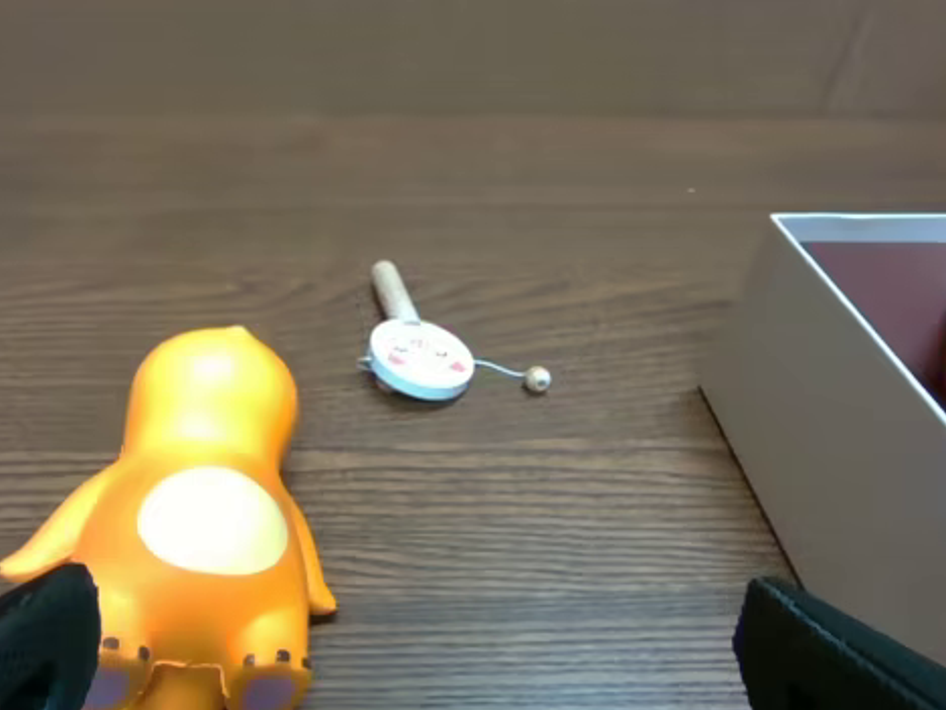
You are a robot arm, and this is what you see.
the orange toy left/right of gripper: Left.
the wooden handle left/right from fingers: Left 17 millimeters.
forward distance from the gripper tips along the approach axis to the wooden handle: 256 millimeters.
